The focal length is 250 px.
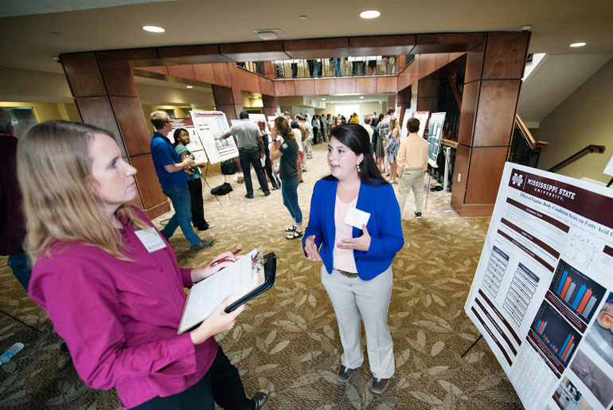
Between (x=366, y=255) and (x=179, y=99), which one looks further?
(x=179, y=99)

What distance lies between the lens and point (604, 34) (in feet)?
11.4

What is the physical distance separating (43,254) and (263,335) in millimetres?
1785

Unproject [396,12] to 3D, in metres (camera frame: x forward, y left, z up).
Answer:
(2.67, -0.96, 2.04)

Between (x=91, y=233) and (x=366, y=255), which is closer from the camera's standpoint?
(x=91, y=233)

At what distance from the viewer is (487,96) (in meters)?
3.53

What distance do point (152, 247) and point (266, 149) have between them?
19.2 ft

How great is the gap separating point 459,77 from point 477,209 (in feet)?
14.3

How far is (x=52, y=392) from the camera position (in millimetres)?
1761

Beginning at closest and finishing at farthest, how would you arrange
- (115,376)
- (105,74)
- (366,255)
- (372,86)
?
(115,376), (366,255), (105,74), (372,86)

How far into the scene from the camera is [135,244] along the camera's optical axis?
0.82 metres

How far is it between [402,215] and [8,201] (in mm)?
4406

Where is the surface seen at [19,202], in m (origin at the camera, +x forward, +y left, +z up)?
(1.77, 2.02, 0.02)

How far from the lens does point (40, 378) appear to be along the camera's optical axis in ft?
6.11

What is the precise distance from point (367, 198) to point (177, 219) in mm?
2837

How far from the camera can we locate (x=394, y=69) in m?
10.1

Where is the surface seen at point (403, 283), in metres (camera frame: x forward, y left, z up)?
(2.58, -0.99, -0.80)

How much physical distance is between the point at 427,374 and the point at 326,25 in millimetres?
3647

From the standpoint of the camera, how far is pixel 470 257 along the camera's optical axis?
293 cm

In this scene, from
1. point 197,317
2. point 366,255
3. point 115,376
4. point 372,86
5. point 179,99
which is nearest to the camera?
point 115,376

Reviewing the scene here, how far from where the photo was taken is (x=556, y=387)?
100cm

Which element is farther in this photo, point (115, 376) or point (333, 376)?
point (333, 376)

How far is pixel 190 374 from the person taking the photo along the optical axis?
85 cm
